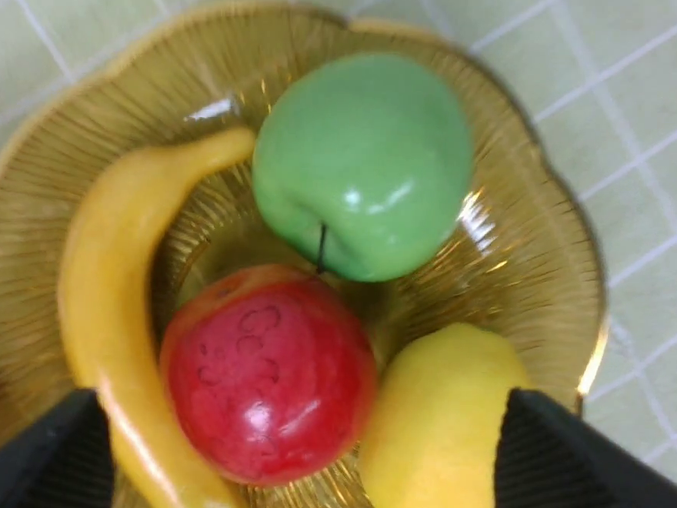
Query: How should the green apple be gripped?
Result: Grip it gently around its sides, as its glossy surface may be slippery.
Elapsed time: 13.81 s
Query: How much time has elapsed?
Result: 13.81 s
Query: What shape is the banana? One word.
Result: Curved
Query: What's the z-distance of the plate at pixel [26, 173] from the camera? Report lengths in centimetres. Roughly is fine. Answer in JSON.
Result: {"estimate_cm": 25}
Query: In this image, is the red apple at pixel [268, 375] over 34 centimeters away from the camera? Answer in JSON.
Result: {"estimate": false}
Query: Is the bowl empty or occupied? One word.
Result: Occupied
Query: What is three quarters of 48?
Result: Three quarters of 48 is 36.
